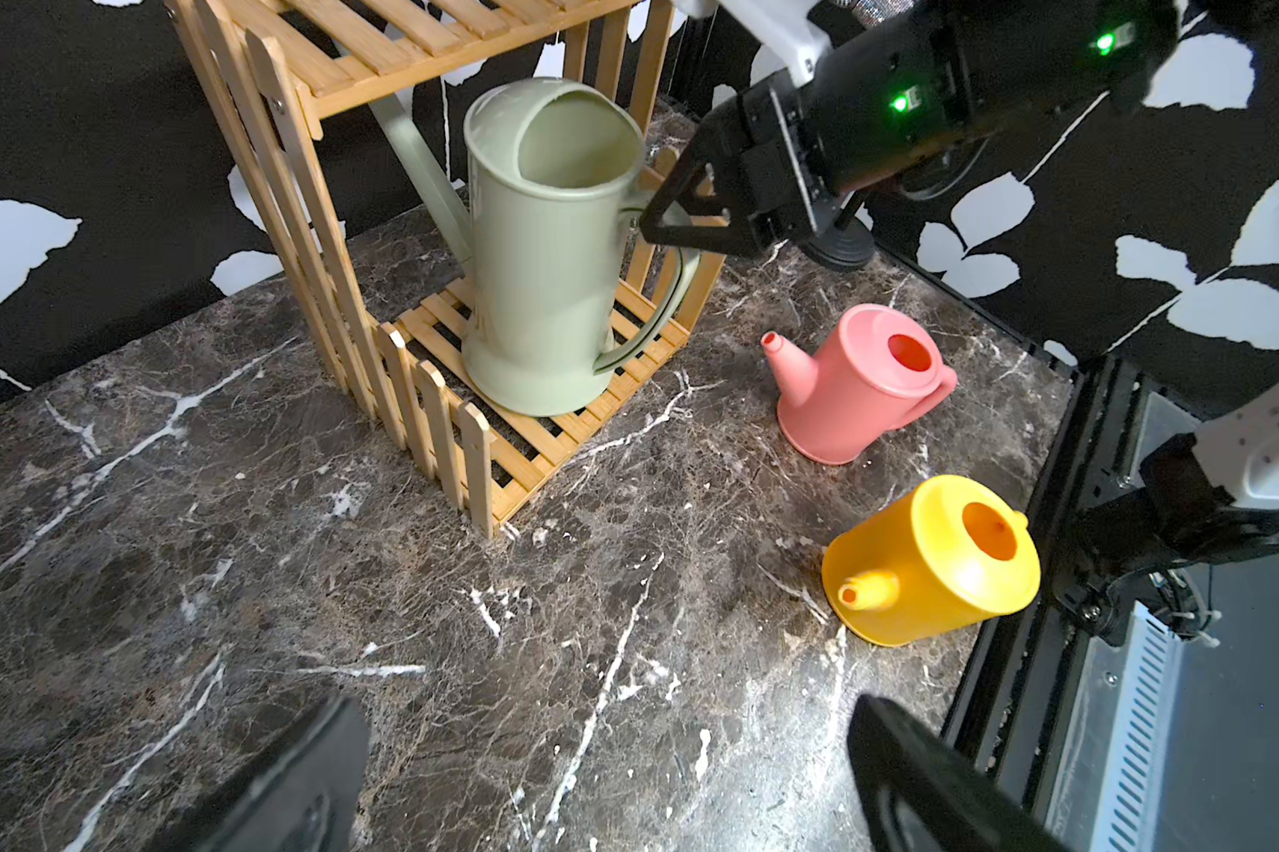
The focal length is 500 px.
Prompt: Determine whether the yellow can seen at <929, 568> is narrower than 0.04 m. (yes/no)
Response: no

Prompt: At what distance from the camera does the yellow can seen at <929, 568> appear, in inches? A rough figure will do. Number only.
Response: 13

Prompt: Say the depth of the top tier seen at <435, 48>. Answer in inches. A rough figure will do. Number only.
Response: 10

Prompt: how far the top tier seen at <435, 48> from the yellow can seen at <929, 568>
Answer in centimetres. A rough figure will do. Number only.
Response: 41

